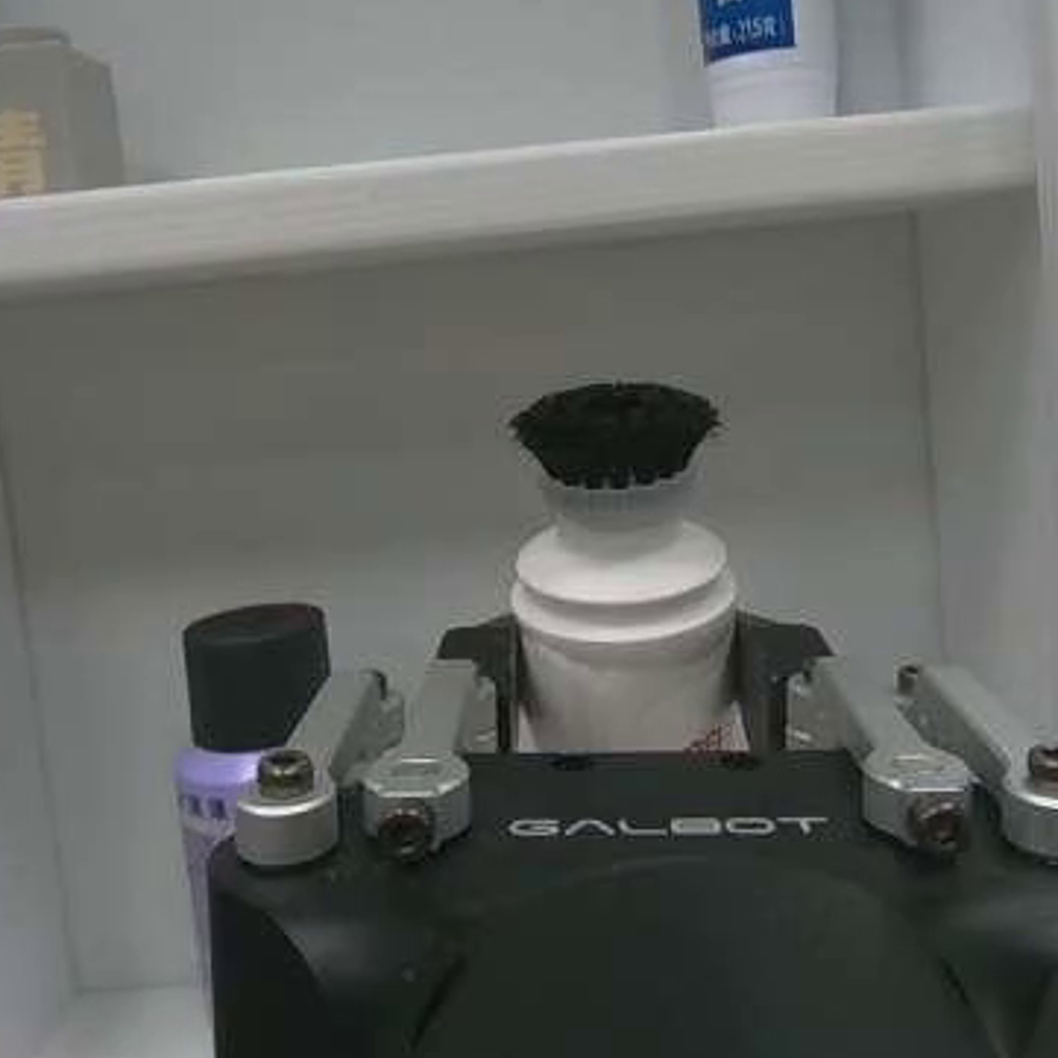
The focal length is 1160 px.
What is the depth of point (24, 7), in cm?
30.7
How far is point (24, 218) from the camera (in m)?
0.22
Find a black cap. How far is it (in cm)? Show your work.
Pixel: (256, 657)
Opposite edges: (189, 685), (326, 671)
Span in pixels = sqrt((326 - 189)**2 + (685 - 671)**2) = 138 px
Physical span ~ 3.0 cm
Distance = focal length * physical span / span in pixels = 1160 * 3.0 / 138 = 25.2 cm
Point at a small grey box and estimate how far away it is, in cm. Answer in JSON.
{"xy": [21, 106], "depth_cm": 26.0}
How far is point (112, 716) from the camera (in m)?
0.31
